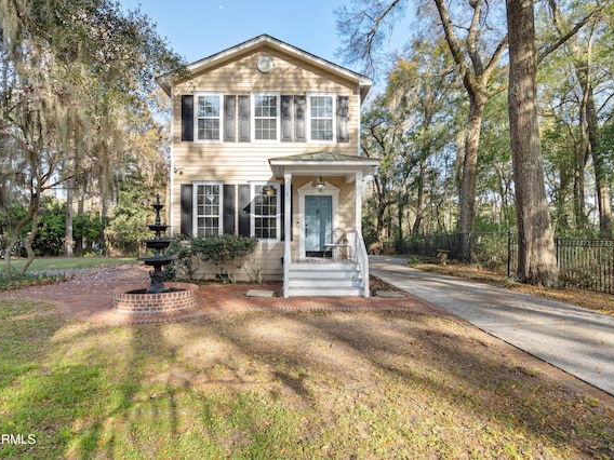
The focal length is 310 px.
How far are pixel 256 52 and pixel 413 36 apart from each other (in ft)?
29.4

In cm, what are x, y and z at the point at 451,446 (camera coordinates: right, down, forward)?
(105, 159, 231)

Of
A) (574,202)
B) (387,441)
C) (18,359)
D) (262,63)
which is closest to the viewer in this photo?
(387,441)

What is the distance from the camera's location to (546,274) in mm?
7973

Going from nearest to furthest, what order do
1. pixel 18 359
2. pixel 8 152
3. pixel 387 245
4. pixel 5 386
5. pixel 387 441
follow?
pixel 387 441 → pixel 5 386 → pixel 18 359 → pixel 8 152 → pixel 387 245

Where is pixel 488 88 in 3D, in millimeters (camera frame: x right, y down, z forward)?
(9720, -7653, 17077)

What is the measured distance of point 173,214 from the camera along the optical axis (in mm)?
9210

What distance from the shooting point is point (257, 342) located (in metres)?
4.30

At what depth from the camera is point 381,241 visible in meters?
26.4

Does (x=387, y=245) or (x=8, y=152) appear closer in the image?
(x=8, y=152)

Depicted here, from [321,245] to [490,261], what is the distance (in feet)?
23.2

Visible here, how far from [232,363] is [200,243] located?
5.41 meters

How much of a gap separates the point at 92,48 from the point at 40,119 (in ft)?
7.06

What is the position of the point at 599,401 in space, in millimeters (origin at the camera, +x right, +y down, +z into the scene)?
(2671, 1568, 2936)

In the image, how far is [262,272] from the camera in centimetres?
937

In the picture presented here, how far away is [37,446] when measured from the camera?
2237 mm

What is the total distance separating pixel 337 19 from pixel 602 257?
12.0 m

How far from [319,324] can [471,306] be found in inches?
131

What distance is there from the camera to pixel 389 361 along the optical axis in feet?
12.5

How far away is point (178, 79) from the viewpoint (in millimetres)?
8883

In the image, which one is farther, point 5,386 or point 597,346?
point 597,346

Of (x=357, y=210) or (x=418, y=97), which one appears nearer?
(x=357, y=210)

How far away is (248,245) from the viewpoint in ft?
28.7
